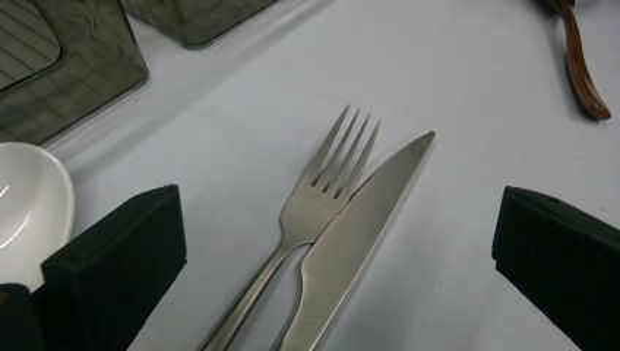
How far back from the lens is the point at x=361, y=201?
=> About 0.139 m.
The point at x=266, y=218 vs the point at x=585, y=220: is the first one nearer the camera? Write 1 for yes and 0 for no.
=> 0
How far from the camera would you say the point at x=111, y=258 is?
=> About 0.060 m.
Can you measure the point at x=111, y=258 to the point at x=424, y=95?
=> About 0.176 m.
Estimate depth: the point at x=424, y=95.
=> About 0.186 m.
